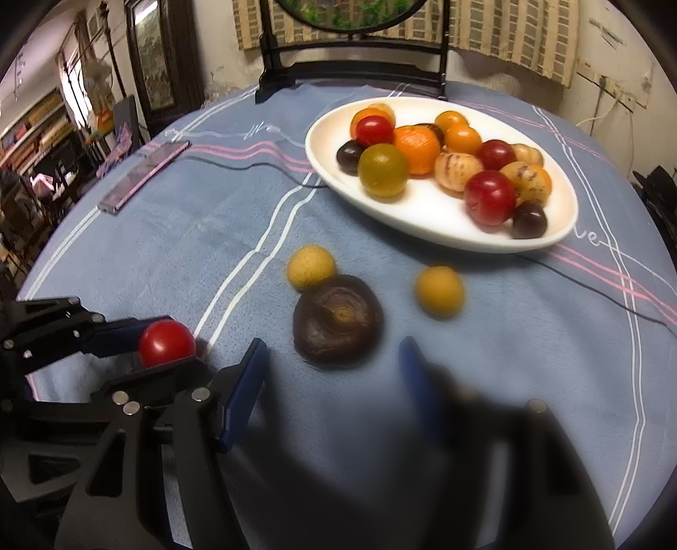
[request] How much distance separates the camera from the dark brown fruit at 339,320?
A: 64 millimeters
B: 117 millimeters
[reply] B
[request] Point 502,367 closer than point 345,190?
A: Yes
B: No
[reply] A
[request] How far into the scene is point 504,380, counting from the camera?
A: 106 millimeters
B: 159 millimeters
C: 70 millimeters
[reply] A
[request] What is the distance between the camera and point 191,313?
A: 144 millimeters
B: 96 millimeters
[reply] A
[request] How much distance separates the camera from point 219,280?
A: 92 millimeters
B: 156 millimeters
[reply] B
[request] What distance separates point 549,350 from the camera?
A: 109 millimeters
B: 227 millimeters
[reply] A
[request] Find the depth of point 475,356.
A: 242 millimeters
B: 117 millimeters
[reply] B
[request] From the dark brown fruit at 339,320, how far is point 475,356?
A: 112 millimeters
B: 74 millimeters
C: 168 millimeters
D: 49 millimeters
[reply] B
